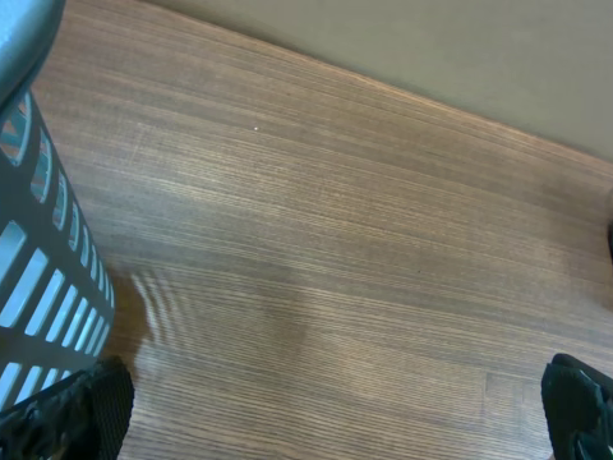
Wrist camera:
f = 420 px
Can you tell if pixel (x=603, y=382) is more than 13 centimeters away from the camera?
no
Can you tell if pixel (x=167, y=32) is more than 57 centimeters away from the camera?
no
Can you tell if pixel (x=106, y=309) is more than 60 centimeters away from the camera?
no
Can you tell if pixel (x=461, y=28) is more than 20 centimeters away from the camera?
yes
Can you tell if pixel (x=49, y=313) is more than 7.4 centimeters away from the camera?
yes
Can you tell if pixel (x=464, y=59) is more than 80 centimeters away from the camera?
no
